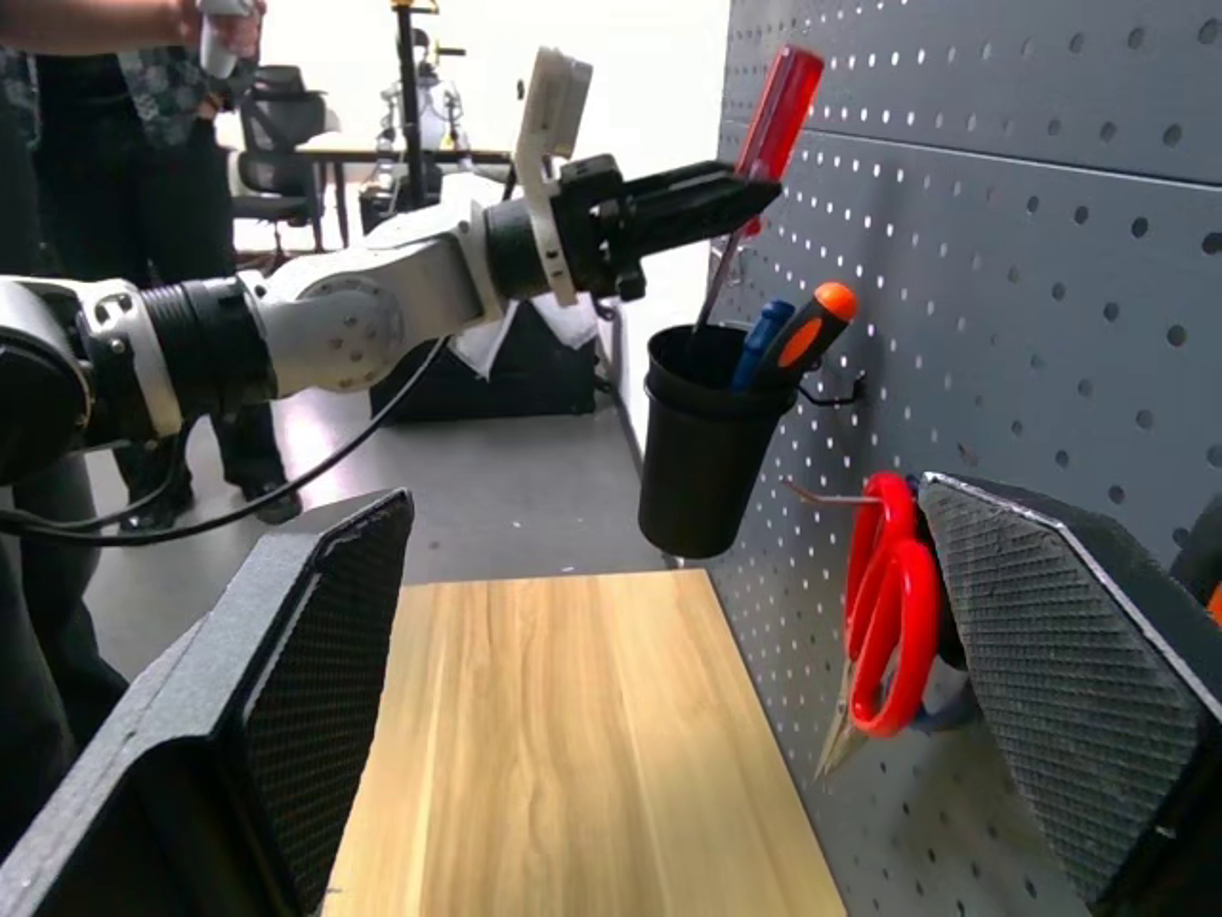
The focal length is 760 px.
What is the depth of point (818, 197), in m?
0.433
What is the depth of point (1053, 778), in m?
0.077
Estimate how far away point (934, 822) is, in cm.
32.0
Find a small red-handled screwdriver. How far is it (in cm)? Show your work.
Location: (825, 316)
Edges: (763, 388), (846, 289)
Apparent span = sqrt((846 - 763)^2 + (388 - 289)^2) = 129 px
True span ≈ 6.0 cm
Distance from the camera = focal length * true span / apparent span = 760 * 6.0 / 129 = 35.3 cm
